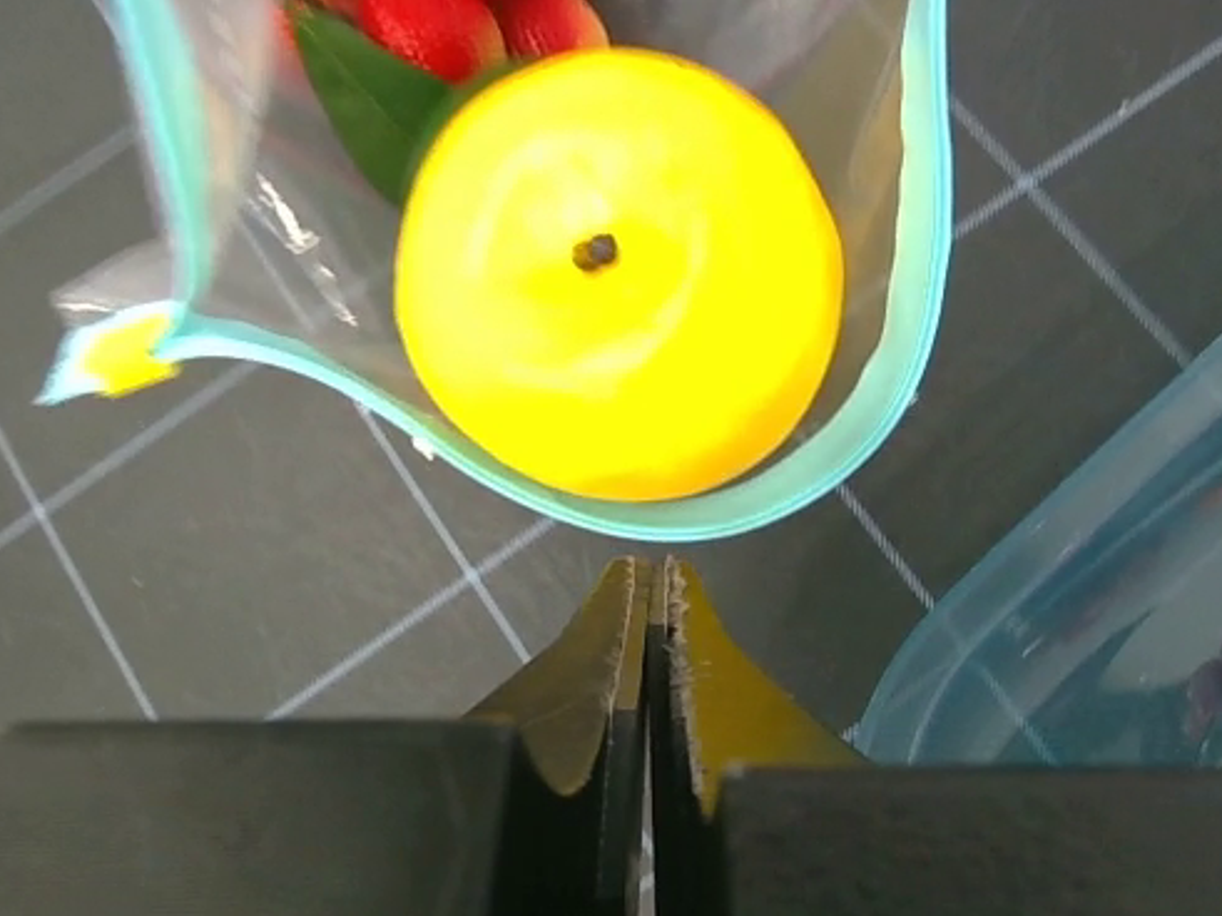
Ignore everything else; how wide is the orange @ (620, 262), in cm? Roughly is fine. Reply in plain English. I'd estimate 8 centimeters.
